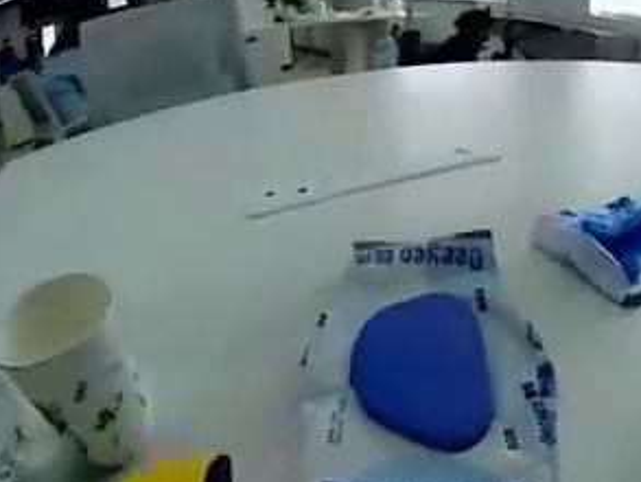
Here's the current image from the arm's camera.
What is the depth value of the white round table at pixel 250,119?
~0.739 m

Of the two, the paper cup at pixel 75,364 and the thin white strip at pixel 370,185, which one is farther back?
The thin white strip

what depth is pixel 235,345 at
~0.283 m

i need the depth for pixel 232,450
~0.214 m

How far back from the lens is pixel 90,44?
~1.007 m

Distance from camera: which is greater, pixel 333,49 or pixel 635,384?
Pixel 333,49

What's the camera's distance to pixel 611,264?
~0.265 m

